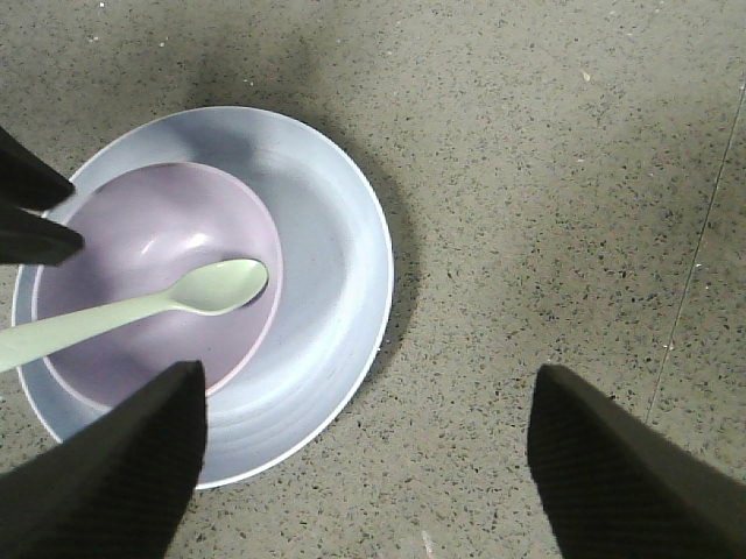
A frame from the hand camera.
Relative to my gripper, is the bowl located at <159, 221> on the left or the right? Reply in plain English. Answer: Left, as far as I can tell.
What is the depth gap between the gripper fingertips and the bowl located at <159, 221>, along the approach direction only (meters)? Reply in plain English. Answer: The bowl located at <159, 221>: 0.231 metres.
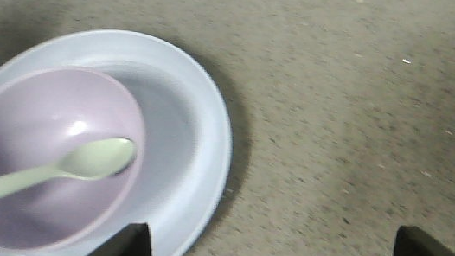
Relative to my gripper, is the spoon located at <95, 160> on the left or the right? Reply in plain English. Answer: Left, as far as I can tell.
What is the depth gap between the gripper fingertips and the plate, along the approach direction only (meters)? Reply in plain English. Answer: The plate: 0.191 metres.
